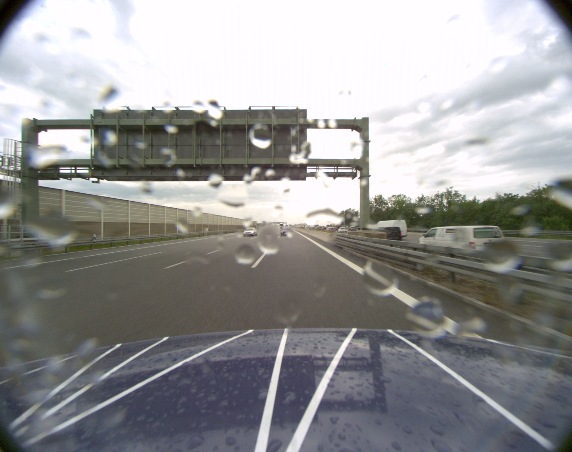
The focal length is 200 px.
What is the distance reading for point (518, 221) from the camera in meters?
54.4

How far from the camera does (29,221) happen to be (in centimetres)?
1525

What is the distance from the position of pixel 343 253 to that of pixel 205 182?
12846 mm

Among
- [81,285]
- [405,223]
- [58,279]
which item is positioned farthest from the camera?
[405,223]

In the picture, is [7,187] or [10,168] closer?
[7,187]

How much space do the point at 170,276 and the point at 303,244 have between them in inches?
467

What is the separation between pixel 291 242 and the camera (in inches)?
780

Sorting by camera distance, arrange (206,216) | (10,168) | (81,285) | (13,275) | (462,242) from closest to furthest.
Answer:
1. (81,285)
2. (13,275)
3. (462,242)
4. (10,168)
5. (206,216)

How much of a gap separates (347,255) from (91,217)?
90.9 ft

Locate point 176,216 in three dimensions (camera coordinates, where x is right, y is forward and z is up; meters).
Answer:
(-21.59, 39.33, 2.22)

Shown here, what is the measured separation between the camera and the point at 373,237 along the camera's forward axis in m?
12.8

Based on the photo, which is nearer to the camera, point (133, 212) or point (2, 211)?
point (2, 211)

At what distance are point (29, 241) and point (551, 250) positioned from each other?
38759 mm

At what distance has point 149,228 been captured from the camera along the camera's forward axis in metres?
31.2

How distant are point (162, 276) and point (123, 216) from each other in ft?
86.3

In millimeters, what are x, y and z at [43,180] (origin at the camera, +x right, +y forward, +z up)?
(-20490, 16882, 4029)

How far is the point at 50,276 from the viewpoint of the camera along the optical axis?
7.60 meters

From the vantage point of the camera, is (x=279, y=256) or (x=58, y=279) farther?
(x=279, y=256)

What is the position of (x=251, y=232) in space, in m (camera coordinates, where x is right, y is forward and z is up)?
(-5.93, 33.39, -0.76)

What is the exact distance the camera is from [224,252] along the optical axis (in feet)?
43.5

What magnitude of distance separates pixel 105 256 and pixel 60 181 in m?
10.4

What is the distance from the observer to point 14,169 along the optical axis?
15.6 meters

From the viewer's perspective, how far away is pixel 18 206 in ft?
48.2
